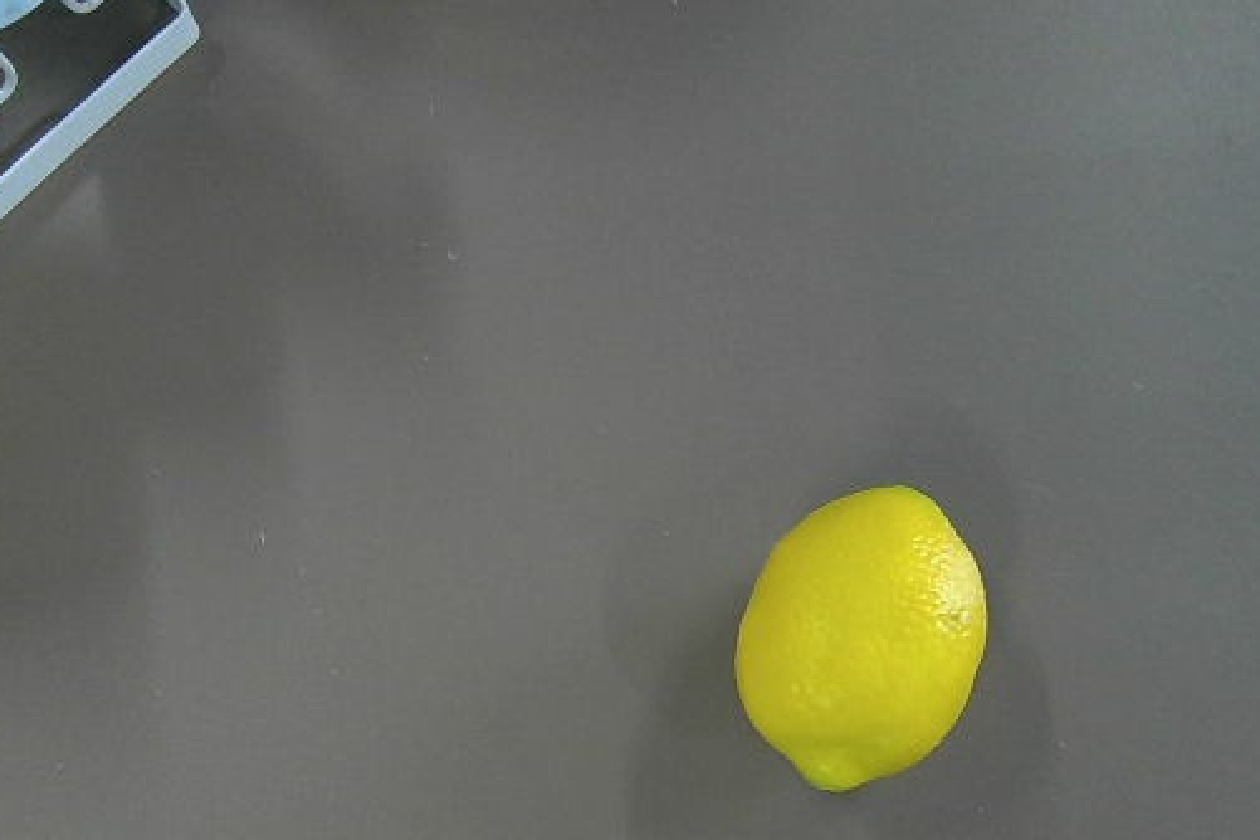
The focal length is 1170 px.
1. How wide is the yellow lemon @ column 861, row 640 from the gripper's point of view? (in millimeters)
Close to 77 millimeters.
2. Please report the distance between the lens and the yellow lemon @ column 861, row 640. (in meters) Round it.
Roughly 0.31 meters.
